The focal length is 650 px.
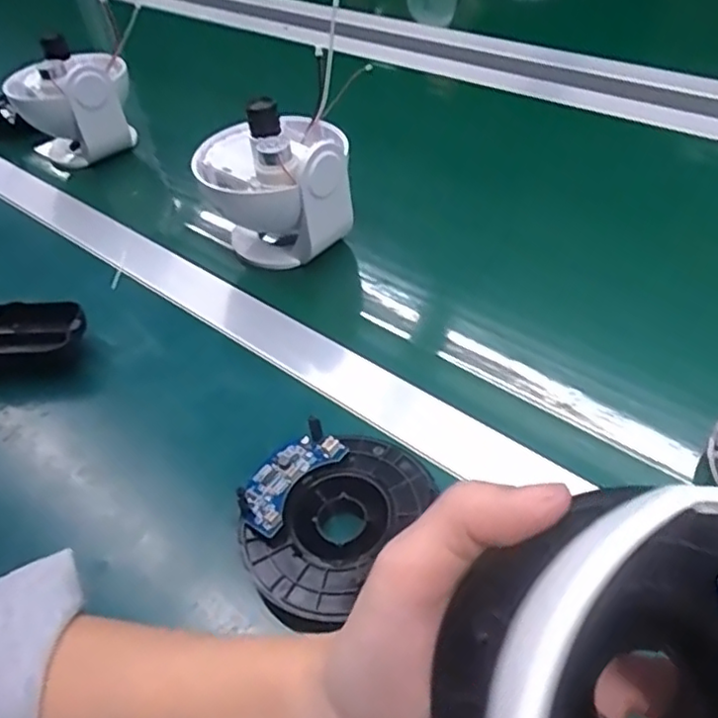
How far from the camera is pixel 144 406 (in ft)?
1.38

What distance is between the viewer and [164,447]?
1.298ft

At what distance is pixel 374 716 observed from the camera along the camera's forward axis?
0.551 ft

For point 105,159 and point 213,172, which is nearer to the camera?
point 213,172

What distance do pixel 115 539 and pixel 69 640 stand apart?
0.423 ft

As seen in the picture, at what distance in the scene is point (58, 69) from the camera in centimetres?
59.2

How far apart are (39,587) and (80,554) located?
10.8 cm

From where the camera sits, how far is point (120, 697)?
20.6cm

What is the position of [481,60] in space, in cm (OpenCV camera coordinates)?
(11.2, -27.4, 59.4)

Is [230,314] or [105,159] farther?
[105,159]

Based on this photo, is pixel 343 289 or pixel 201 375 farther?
pixel 343 289

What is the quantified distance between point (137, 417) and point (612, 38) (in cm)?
136.4

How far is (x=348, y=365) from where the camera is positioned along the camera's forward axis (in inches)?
22.44

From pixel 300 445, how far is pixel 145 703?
0.17m

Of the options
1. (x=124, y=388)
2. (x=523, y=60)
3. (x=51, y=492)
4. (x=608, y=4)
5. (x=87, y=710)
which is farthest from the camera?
(x=608, y=4)

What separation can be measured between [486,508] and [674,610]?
55 millimetres

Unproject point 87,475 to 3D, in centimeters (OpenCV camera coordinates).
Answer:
(-16.2, 6.9, 38.7)

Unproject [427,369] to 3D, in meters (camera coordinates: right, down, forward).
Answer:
(0.067, 0.010, 0.629)

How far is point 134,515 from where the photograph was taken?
0.36 metres

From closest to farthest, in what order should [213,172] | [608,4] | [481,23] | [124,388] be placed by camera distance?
[124,388]
[213,172]
[608,4]
[481,23]

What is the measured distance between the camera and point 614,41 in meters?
1.37

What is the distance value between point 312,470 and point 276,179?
220 mm

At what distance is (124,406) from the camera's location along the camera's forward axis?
16.69 inches
